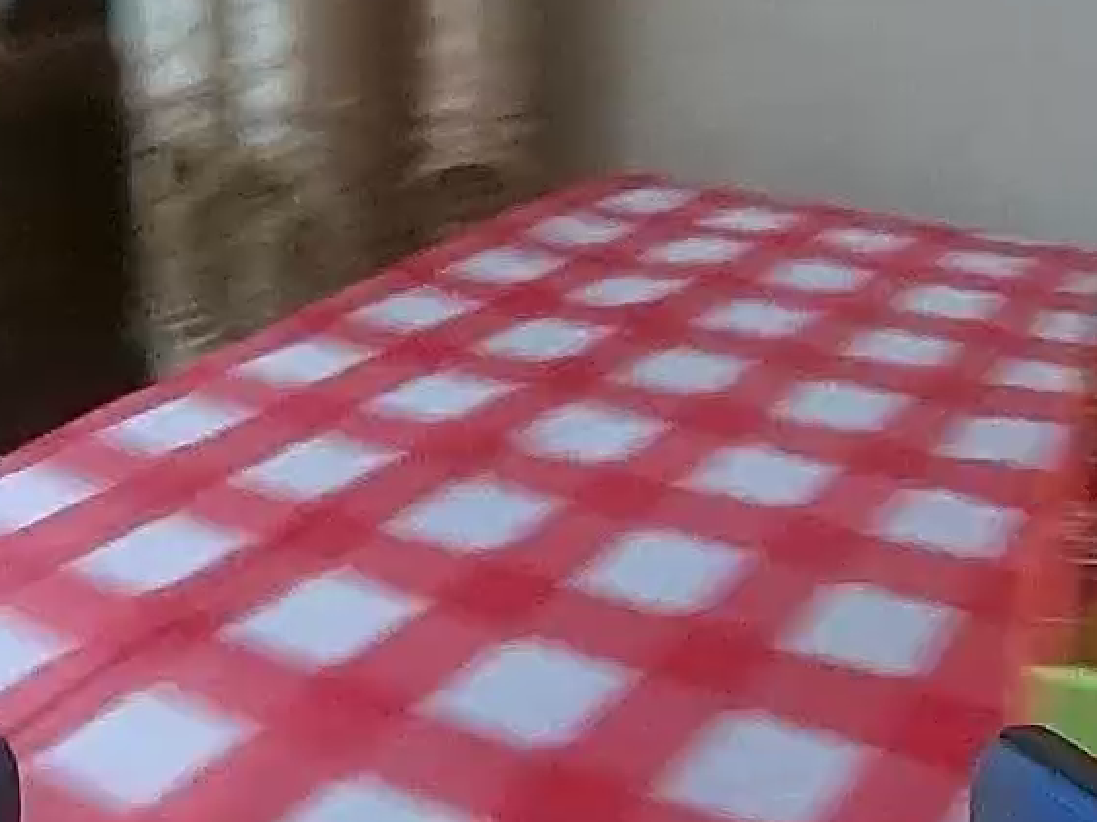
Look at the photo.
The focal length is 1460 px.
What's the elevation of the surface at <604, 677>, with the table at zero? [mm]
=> 0
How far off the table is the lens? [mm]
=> 177
